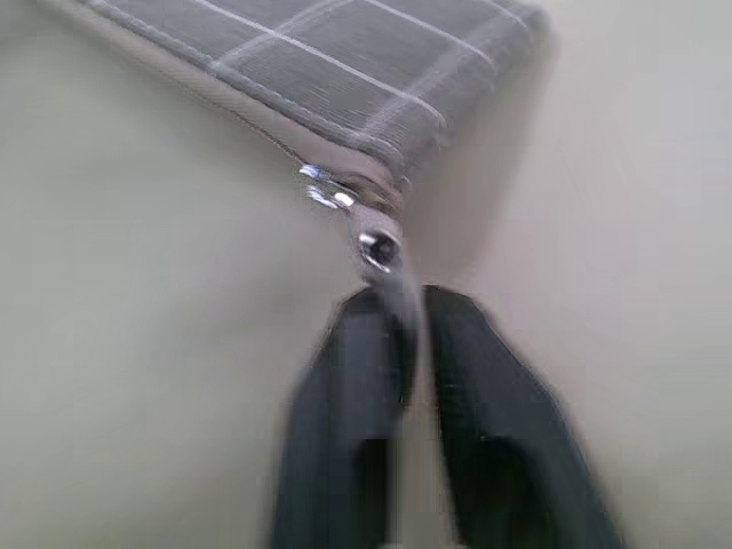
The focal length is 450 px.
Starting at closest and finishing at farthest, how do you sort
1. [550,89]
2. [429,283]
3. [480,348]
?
[480,348] → [429,283] → [550,89]

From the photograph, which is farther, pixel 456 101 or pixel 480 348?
pixel 456 101

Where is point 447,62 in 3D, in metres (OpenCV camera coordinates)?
(0.023, -0.056, 0.119)

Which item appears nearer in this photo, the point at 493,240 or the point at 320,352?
the point at 320,352

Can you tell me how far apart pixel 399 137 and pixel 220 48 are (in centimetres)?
5.2

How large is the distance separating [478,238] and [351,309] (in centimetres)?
4.8

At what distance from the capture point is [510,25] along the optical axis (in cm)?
13.9

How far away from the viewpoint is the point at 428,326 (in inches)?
3.03

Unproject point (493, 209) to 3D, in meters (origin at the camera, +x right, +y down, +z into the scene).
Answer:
(0.034, -0.017, 0.117)

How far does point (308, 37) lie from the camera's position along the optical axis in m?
0.115

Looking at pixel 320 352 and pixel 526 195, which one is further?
pixel 526 195

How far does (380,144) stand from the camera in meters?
0.092

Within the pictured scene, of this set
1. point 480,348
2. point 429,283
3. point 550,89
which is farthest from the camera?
point 550,89

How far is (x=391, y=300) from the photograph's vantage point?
0.264ft

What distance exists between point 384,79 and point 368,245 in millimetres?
48

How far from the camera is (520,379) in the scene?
0.220 ft

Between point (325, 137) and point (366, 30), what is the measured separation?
0.049m

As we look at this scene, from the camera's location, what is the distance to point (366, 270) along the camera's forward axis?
0.083 m

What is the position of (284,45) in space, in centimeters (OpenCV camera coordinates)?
(-1.9, -5.7, 11.2)

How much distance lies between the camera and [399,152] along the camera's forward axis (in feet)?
0.302

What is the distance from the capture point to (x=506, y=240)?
11.2 cm

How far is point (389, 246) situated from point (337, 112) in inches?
1.35
